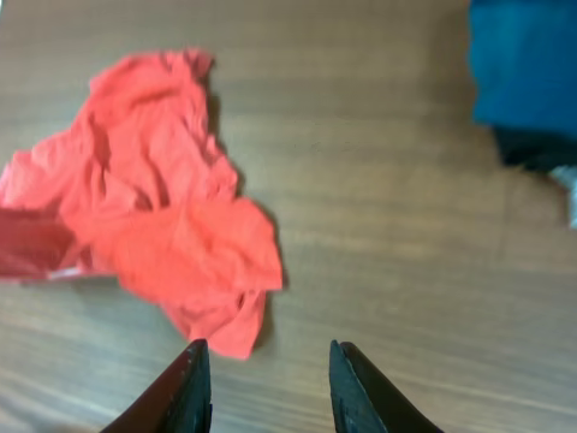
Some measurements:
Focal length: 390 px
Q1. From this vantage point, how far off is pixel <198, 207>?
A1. 460 millimetres.

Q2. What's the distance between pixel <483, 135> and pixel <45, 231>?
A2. 508 millimetres.

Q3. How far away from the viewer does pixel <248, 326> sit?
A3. 414 millimetres.

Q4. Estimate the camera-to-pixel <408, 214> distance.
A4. 417 millimetres.

